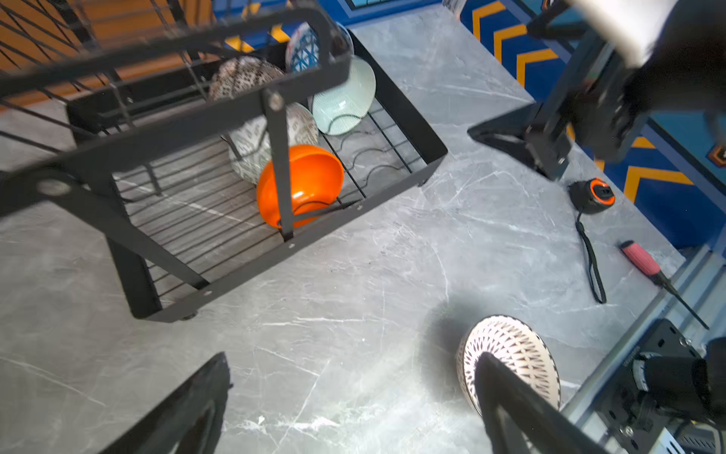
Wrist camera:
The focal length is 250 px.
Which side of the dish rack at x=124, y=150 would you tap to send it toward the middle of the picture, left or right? Left
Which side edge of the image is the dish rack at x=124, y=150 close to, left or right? Left
